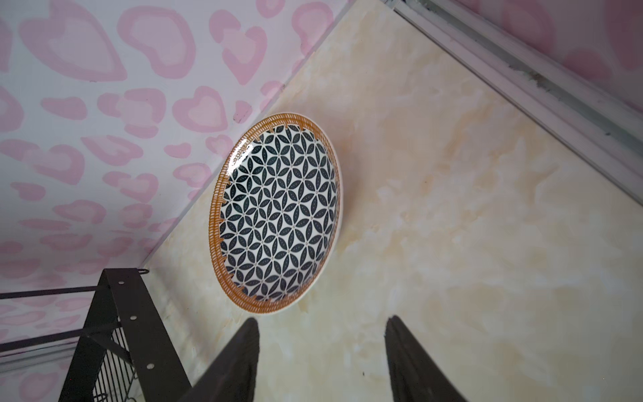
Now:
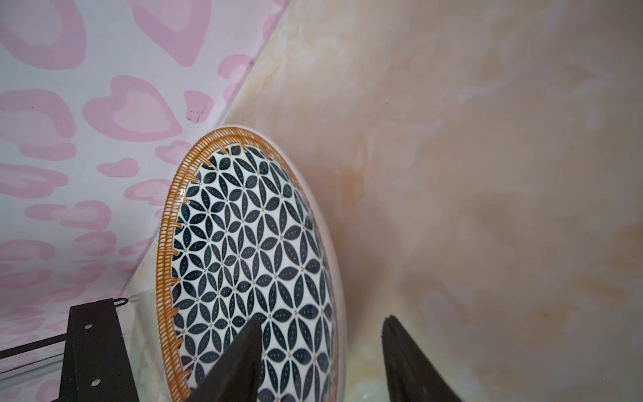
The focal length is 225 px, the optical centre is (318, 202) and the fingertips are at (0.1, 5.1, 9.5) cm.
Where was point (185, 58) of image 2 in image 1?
[243, 79]
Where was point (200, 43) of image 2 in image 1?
[254, 72]
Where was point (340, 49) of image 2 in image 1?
[342, 80]
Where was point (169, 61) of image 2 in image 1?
[233, 80]
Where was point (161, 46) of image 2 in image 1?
[231, 71]
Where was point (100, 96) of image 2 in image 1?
[186, 98]
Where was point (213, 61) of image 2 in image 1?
[259, 83]
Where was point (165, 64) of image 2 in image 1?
[231, 82]
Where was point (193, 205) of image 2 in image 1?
[241, 169]
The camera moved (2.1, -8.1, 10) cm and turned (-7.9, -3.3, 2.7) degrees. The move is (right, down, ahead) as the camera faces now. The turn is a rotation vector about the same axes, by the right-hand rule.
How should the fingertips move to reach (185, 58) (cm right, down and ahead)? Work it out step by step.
Same point in image 1: (243, 79)
Lens distortion: small
Corrected for the turn = (243, 79) rotated by (7.9, 3.3, -2.7) degrees = (244, 42)
Parallax in x = 244 - 185 = 59 px
Pixels from centre = 244 - 318 = -74 px
Depth = (focal length * move right - pixels from centre * move ahead) / parallax = (225 * 2.1 - (-74) * 10) / 59 = (472.5 - (-740)) / 59 = 1212.5 / 59 = 20.6 cm
Right of the camera ~ -12.3 cm
Down from the camera ~ -12.4 cm
From the fingertips = (right, down, depth) - fingertips = (-12.3, -12.4, 20.6) - (0.1, 5.1, 9.5) = (-12.4, -17.5, 11.1) cm
Between the fingers? no
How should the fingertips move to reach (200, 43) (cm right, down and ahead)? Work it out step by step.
Same point in image 1: (254, 72)
Lens distortion: small
Corrected for the turn = (254, 72) rotated by (7.9, 3.3, -2.7) degrees = (255, 33)
Parallax in x = 255 - 200 = 55 px
Pixels from centre = 255 - 318 = -63 px
Depth = (focal length * move right - pixels from centre * move ahead) / parallax = (225 * 2.1 - (-63) * 10) / 55 = (472.5 - (-630)) / 55 = 1102.5 / 55 = 20.0 cm
Right of the camera ~ -10.6 cm
Down from the camera ~ -13.2 cm
From the fingertips = (right, down, depth) - fingertips = (-10.6, -13.2, 20.0) - (0.1, 5.1, 9.5) = (-10.7, -18.3, 10.5) cm
Between the fingers? no
